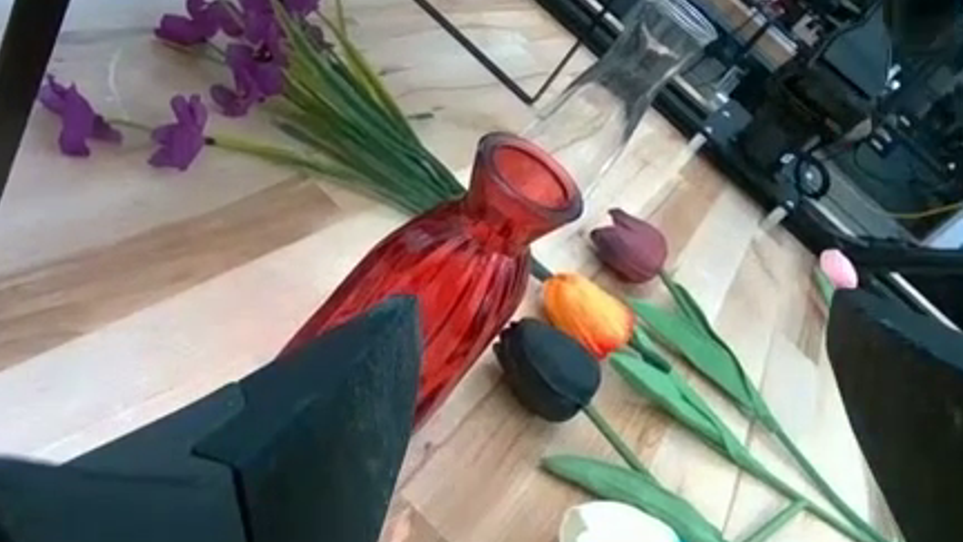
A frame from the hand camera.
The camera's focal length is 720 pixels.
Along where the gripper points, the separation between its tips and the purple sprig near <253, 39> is 231 mm.
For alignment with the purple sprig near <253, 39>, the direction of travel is left.
